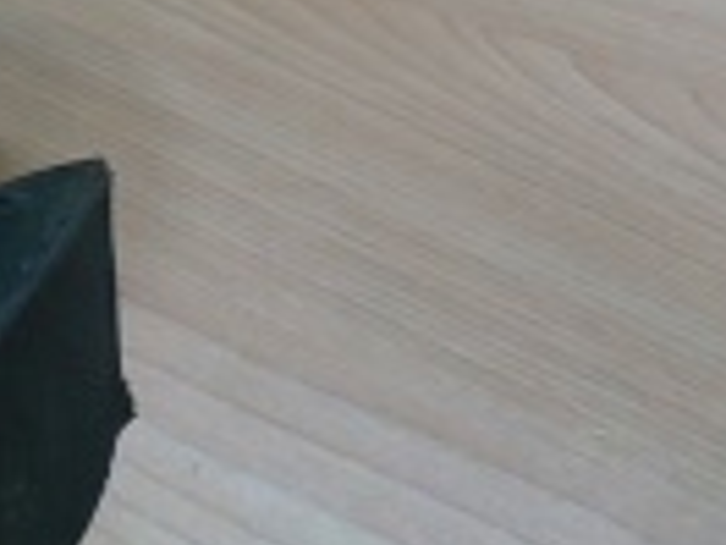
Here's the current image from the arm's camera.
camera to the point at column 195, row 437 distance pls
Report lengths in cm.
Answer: ~23.3 cm
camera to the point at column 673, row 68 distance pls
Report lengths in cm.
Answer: ~27.3 cm
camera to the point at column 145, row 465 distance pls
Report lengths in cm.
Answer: ~23.0 cm
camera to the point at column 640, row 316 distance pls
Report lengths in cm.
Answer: ~23.4 cm
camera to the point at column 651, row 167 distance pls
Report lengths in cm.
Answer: ~25.6 cm
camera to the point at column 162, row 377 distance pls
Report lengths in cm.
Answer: ~24.2 cm
